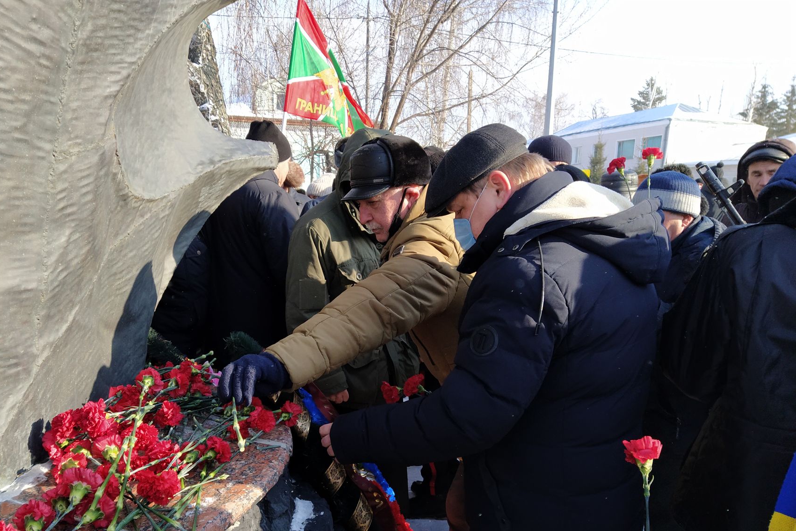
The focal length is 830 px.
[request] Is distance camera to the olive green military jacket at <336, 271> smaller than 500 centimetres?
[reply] Yep.
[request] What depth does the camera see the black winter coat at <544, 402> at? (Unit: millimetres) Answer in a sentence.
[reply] The black winter coat at <544, 402> appears at a camera distance of 1591 millimetres.
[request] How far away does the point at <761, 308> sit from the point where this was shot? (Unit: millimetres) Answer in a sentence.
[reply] Measured from the camera, the point at <761, 308> is 1593 millimetres away.
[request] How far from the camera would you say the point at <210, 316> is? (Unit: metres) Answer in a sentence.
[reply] The point at <210, 316> sits 2.803 metres from the camera.
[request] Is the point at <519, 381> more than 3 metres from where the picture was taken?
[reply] Nope.
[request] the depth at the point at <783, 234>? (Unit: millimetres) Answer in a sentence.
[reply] In camera coordinates, the point at <783, 234> has a depth of 1607 millimetres.
